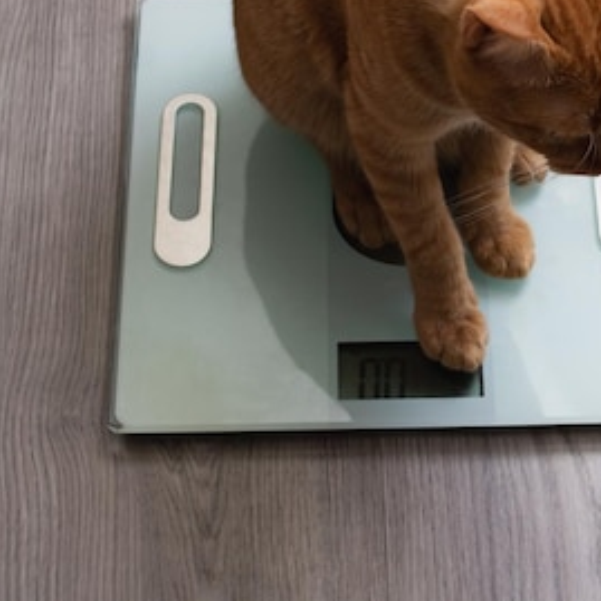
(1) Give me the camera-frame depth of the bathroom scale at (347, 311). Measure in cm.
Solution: approximately 96.9 cm
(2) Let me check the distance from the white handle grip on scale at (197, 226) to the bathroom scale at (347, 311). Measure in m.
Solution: approximately 0.093 m
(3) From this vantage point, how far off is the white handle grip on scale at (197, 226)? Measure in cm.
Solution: approximately 98.8 cm
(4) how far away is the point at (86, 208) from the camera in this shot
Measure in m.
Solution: approximately 1.012 m
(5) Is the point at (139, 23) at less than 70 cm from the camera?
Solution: no
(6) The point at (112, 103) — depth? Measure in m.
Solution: approximately 1.044 m
